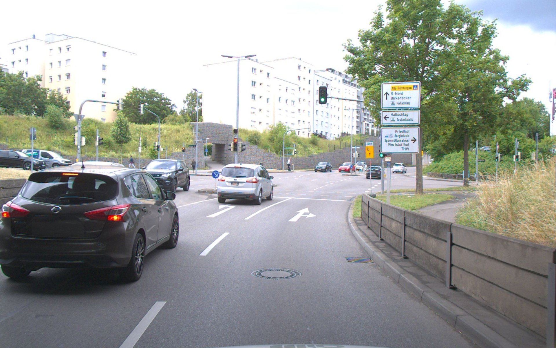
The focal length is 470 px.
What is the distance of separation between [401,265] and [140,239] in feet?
13.2

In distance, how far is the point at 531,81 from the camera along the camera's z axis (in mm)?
33596

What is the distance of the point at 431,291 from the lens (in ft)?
19.1

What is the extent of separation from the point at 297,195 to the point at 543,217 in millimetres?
18077

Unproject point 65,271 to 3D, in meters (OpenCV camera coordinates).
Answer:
(-2.59, 1.14, 5.57)

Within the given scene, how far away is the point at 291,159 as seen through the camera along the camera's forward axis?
6825cm

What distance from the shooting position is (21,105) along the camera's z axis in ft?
240

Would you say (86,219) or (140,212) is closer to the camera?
(86,219)

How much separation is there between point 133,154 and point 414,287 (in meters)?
59.9

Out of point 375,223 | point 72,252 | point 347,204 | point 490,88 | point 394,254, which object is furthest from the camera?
point 490,88

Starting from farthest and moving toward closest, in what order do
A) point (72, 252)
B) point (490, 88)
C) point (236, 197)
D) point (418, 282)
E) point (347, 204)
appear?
point (490, 88), point (347, 204), point (236, 197), point (418, 282), point (72, 252)

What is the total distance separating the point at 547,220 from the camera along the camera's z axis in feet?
31.6

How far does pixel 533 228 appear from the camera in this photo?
835 cm

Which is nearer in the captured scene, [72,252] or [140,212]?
[72,252]

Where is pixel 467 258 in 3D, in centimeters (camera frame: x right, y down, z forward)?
(221, 100, 560)

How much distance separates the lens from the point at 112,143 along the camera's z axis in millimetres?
63277

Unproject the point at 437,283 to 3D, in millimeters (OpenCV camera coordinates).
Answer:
(2065, 1422, 6209)

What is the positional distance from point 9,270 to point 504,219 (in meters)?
9.54

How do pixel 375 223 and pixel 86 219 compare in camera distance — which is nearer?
pixel 86 219

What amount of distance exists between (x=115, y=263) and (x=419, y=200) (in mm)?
16793

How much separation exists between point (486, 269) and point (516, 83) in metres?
33.5

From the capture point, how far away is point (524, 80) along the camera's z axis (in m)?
34.4

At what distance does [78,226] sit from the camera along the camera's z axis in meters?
5.61
